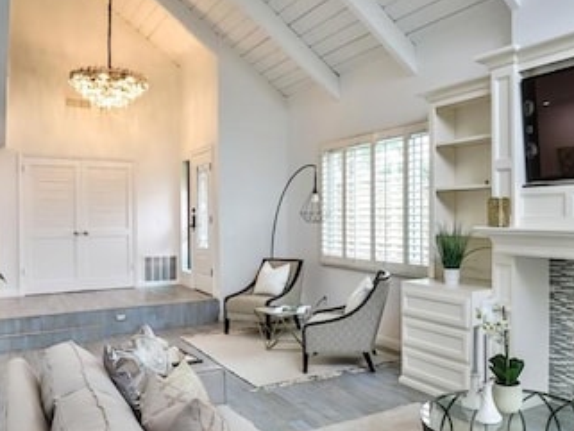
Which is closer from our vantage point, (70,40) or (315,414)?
(315,414)

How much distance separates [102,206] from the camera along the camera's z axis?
9.34m

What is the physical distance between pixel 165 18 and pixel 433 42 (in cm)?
452

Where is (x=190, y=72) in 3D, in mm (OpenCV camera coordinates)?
(-1356, -2100, 9008)

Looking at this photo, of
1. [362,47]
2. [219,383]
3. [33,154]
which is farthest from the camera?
[33,154]

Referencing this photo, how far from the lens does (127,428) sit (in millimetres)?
1843

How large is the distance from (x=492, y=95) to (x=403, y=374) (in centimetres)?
241

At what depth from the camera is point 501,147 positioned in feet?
13.2

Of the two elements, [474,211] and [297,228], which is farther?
[297,228]

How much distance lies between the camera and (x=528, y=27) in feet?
13.2

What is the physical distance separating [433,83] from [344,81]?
5.51ft

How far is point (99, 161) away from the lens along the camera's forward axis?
30.5 ft

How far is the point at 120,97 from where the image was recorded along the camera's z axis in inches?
309

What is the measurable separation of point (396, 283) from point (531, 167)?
243cm

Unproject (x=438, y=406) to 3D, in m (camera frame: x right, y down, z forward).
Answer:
(0.74, 0.93, 2.73)

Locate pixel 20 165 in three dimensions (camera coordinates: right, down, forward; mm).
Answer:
(-3572, -682, 8862)

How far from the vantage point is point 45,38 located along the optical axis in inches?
352

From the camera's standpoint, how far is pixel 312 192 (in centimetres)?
755

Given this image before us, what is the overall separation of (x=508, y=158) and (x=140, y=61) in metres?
6.82

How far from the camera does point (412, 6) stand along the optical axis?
516 centimetres

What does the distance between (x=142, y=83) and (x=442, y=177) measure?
182 inches

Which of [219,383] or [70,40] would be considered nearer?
[219,383]

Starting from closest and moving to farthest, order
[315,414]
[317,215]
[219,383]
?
[219,383] → [315,414] → [317,215]
